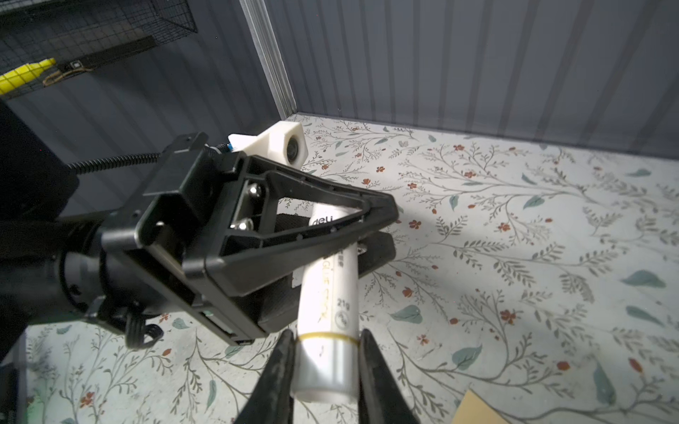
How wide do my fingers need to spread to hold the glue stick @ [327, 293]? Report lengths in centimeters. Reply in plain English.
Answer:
The glue stick @ [327, 293] is approximately 2.2 cm in width.
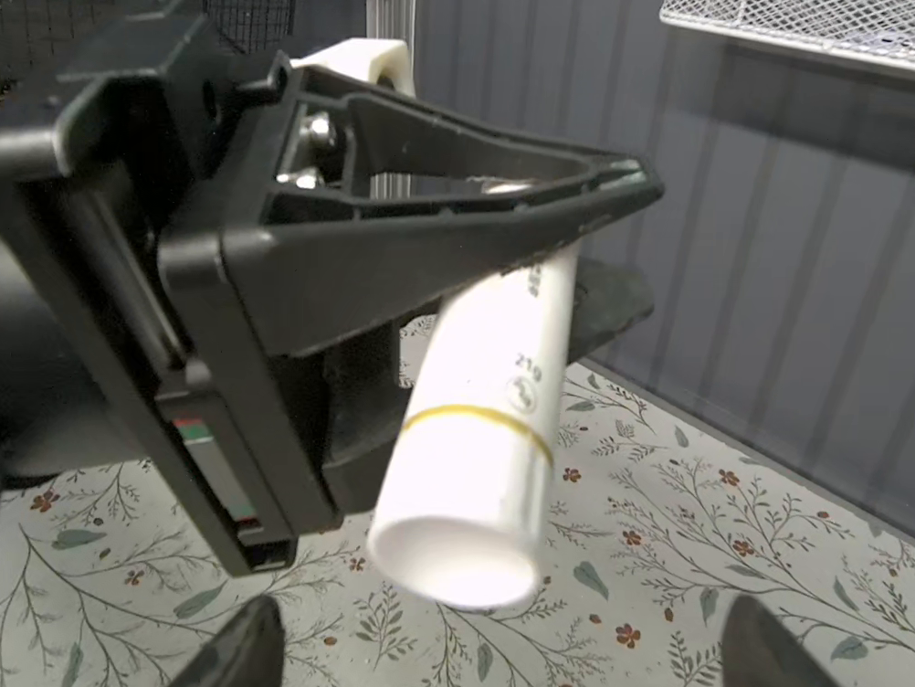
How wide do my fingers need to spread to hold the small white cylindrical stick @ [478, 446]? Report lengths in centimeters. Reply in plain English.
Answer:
The small white cylindrical stick @ [478, 446] is approximately 2.3 cm in width.
